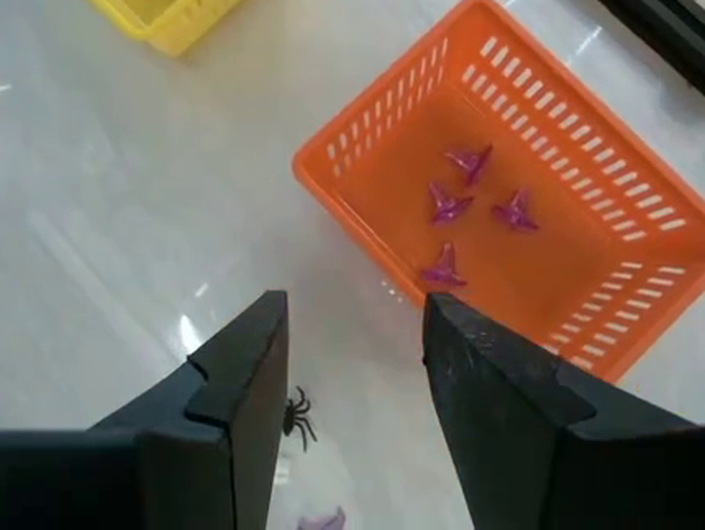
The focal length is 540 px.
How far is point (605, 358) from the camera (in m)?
0.21
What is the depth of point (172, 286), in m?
0.27
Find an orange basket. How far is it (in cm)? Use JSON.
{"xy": [617, 283], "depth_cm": 25.0}
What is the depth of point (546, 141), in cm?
25.5
